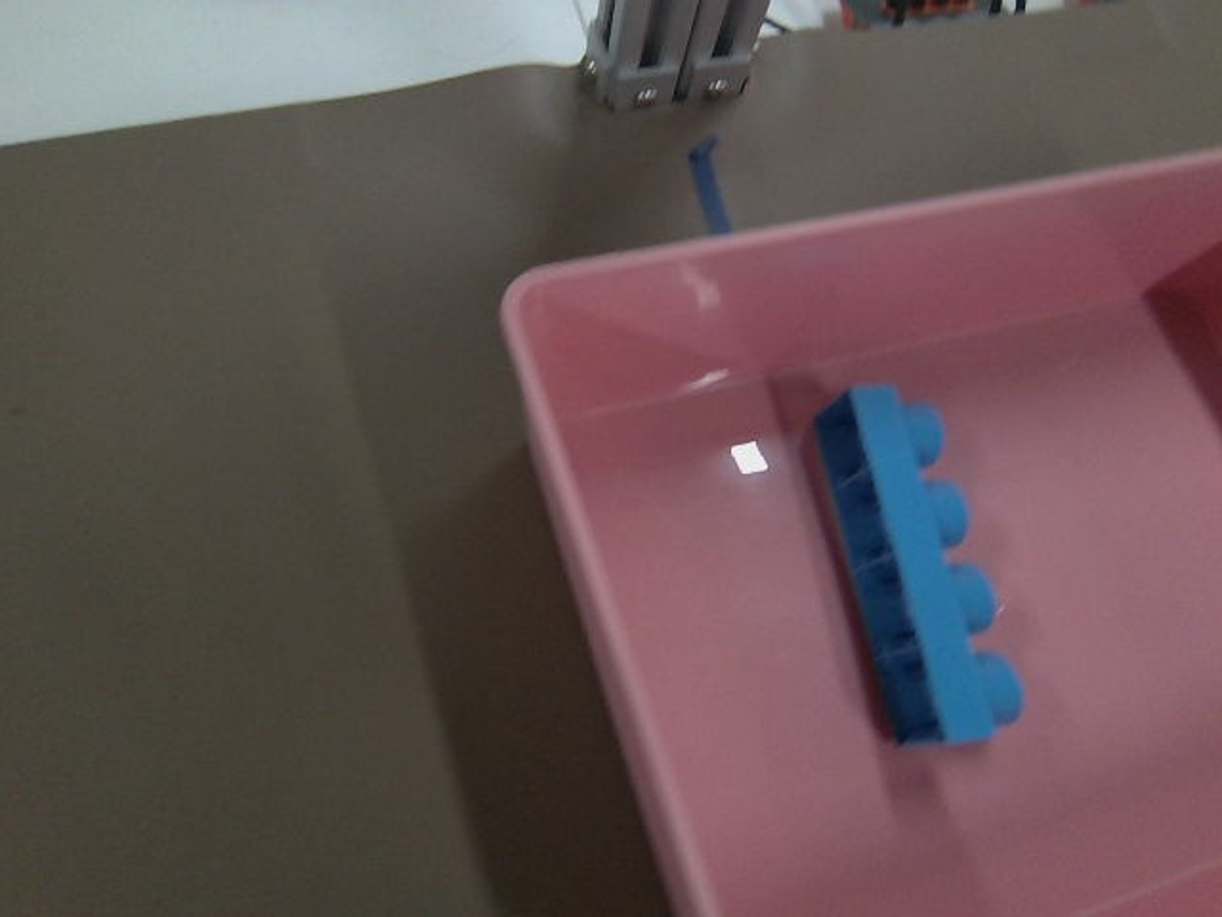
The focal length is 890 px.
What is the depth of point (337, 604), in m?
0.310
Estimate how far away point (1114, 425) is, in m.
0.370
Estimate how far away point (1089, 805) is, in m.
0.319
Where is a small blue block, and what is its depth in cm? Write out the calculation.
Pixel: (948, 692)
Endpoints: (865, 386), (966, 740)
Size in the image = √((966 − 865)² + (740 − 386)²) = 368 px
Actual size ≈ 12.5 cm
Depth = focal length × actual size ÷ size in the image = 890 × 12.5 ÷ 368 = 30.2 cm
